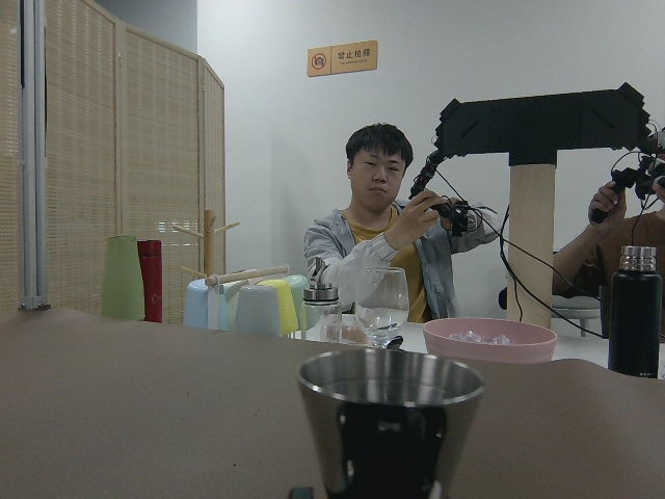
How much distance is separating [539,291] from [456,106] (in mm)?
468

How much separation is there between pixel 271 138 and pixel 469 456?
2628 millimetres

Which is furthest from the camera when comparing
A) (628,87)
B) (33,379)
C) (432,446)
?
(628,87)

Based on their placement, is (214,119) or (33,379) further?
(214,119)

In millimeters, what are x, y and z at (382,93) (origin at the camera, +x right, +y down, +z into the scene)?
(262, -840, 2549)

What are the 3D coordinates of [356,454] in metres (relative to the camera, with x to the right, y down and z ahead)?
(0.006, 0.053, 0.127)

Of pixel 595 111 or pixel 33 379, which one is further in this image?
pixel 595 111

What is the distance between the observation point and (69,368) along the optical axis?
0.505 meters

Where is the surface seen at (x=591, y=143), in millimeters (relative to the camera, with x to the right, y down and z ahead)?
(554, -232, 1033)

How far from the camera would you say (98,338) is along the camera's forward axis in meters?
0.638

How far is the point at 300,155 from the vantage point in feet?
8.958

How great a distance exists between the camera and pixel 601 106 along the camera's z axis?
1.017 meters

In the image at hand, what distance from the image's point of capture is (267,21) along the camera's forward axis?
9.064ft

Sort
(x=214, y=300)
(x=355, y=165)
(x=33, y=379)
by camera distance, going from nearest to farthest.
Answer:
(x=33, y=379) < (x=214, y=300) < (x=355, y=165)

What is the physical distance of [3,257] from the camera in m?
1.201

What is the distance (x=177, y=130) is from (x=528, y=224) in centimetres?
138.2

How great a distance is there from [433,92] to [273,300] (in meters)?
2.027

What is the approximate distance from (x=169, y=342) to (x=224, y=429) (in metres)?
0.296

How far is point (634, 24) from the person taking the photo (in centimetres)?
213.0

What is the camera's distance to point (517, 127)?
1.087 metres

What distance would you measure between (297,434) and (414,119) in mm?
2342

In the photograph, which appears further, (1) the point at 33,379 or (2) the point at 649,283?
(2) the point at 649,283

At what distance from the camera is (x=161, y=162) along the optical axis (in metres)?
1.823
